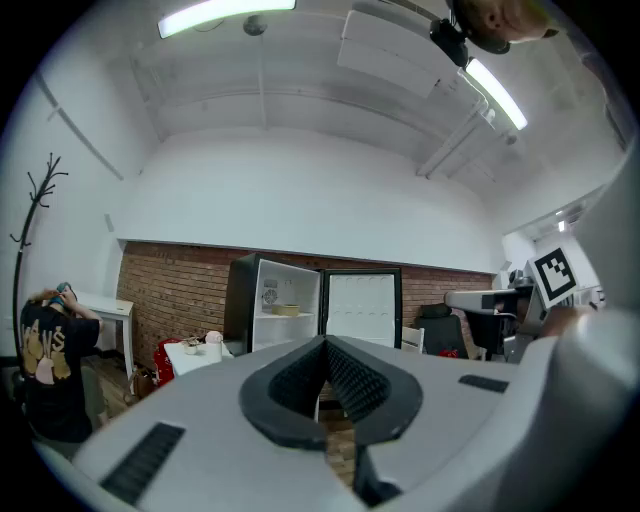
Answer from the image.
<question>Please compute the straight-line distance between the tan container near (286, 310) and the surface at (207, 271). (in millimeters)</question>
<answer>About 1038 mm</answer>
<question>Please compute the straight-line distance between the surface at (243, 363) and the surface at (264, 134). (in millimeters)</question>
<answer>About 2194 mm</answer>
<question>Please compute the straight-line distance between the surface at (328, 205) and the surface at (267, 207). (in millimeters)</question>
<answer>About 557 mm</answer>
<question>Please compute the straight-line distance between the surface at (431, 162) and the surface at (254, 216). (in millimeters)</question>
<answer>About 2165 mm</answer>
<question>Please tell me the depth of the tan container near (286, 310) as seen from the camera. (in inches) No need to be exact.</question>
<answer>About 26 in</answer>
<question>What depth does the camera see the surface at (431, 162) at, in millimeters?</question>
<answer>About 1478 mm</answer>
